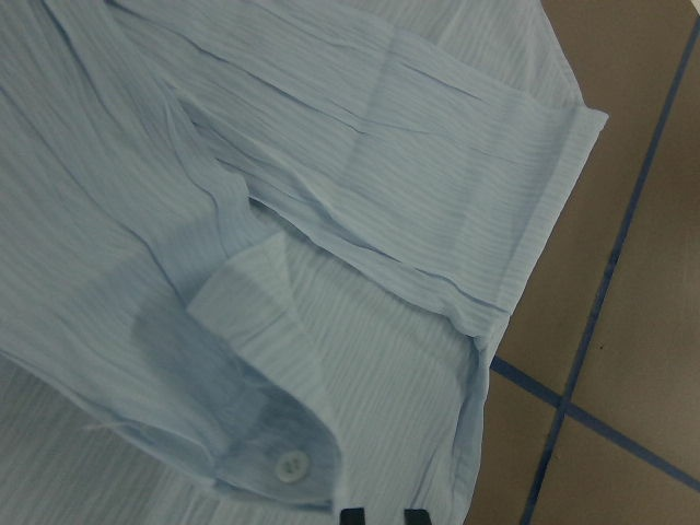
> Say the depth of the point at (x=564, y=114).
Approximately 36.9 centimeters.
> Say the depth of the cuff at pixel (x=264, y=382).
Approximately 23.8 centimeters.
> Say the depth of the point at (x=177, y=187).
Approximately 24.0 centimeters.
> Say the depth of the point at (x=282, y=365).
Approximately 24.0 centimeters.
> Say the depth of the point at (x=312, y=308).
Approximately 27.4 centimeters.
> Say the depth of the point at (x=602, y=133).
Approximately 40.3 centimeters.
